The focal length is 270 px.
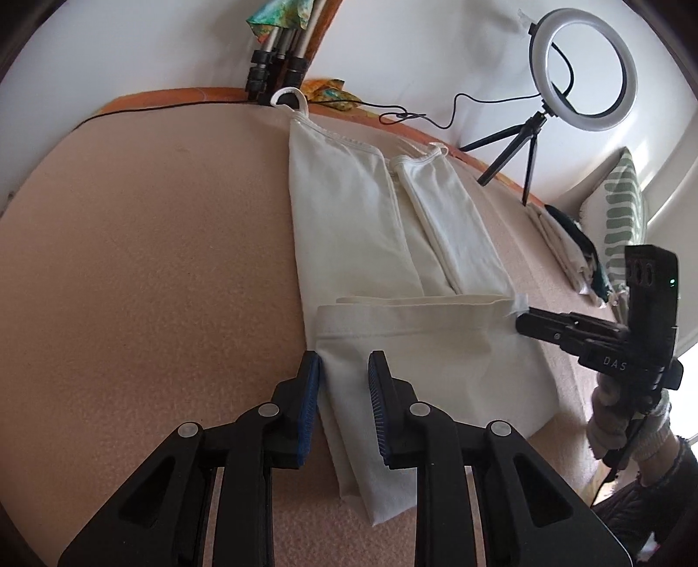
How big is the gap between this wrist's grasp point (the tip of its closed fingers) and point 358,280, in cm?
5.2

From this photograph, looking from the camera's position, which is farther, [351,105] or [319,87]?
[351,105]

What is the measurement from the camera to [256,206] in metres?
0.175

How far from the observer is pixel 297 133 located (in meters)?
0.221

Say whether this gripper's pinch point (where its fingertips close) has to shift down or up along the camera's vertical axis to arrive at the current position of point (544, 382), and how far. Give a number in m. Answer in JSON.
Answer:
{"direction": "down", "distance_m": 0.046}

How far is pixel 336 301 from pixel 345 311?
0.015 m

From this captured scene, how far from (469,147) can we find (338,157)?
0.405m

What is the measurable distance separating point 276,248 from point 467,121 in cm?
49.7

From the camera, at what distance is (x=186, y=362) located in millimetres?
108

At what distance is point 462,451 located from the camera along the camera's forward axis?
0.061m

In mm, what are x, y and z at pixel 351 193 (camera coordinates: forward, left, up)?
(200, -6, 75)

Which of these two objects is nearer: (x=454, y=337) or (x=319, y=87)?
(x=454, y=337)

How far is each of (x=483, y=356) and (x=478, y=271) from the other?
82 millimetres

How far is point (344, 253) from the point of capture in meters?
0.170

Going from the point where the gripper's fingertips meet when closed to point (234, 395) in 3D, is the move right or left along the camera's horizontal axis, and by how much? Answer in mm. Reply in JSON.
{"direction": "left", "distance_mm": 50}

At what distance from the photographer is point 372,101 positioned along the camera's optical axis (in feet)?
1.237

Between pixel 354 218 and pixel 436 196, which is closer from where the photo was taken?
pixel 354 218

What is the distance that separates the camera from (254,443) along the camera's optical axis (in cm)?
6.3

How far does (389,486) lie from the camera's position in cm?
9.5

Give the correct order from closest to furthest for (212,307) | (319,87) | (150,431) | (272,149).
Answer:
(150,431) → (212,307) → (272,149) → (319,87)

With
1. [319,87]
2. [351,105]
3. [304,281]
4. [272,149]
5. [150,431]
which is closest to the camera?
[150,431]

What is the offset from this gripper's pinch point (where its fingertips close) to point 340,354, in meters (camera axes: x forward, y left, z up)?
(-0.003, 0.001, 0.004)

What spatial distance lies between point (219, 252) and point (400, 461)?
14.1 cm

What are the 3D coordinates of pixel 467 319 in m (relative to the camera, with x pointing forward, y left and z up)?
(0.163, -0.081, -0.020)

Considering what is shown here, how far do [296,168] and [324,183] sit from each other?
0.089 feet

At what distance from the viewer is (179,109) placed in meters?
0.227

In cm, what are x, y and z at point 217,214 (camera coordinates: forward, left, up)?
(16.0, 8.5, 5.1)
